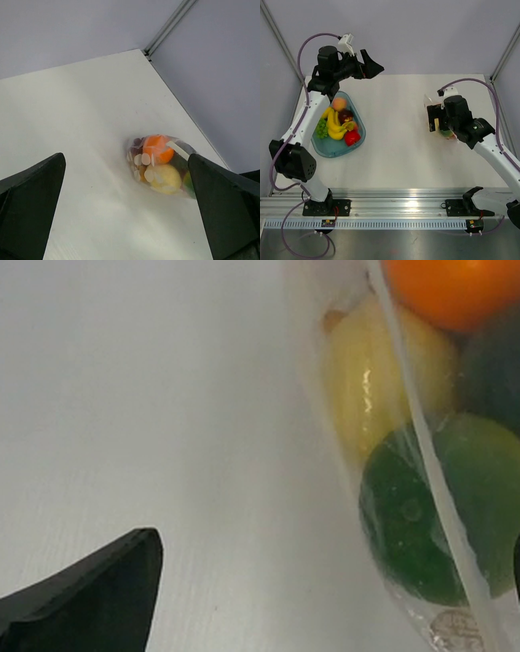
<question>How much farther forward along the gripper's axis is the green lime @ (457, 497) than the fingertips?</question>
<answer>47 mm</answer>
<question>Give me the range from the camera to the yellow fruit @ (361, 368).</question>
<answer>269 mm</answer>
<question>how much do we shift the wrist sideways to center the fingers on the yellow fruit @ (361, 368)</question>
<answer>Right by 10 mm</answer>
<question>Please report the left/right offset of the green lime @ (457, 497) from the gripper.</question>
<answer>Right by 41 mm</answer>
